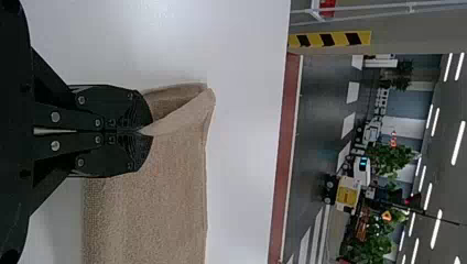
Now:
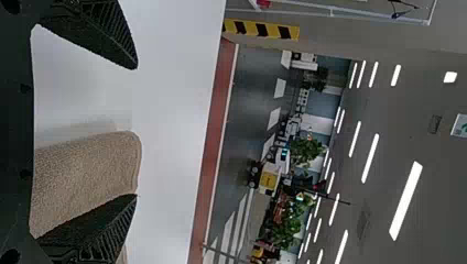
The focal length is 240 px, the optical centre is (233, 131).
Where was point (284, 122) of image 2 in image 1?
[361, 128]
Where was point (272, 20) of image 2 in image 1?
[338, 28]
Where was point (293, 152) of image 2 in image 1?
[374, 161]
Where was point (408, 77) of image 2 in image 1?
out of view
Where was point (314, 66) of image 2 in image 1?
[393, 62]
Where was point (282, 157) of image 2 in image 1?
[361, 167]
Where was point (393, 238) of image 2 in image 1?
out of view
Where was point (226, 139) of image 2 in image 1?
[296, 152]
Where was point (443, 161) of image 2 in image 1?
out of view
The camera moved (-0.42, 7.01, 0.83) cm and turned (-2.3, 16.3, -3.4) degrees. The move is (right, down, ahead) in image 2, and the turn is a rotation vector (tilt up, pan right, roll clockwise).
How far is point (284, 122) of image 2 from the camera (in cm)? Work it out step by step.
Same point in image 1: (361, 128)
Lens distortion: small
Corrected for the turn = (361, 128) rotated by (2.3, -16.3, 3.4) degrees = (283, 124)
Shift in y = 124 − 122 = 2 px, too small to triangulate
Depth ≈ 1026.2 cm
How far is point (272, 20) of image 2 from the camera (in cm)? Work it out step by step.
Same point in image 1: (338, 28)
Lens distortion: small
Corrected for the turn = (338, 28) rotated by (2.3, -16.3, 3.4) degrees = (271, 29)
Shift in y = 29 − 20 = 9 px, too small to triangulate
Depth ≈ 191.4 cm
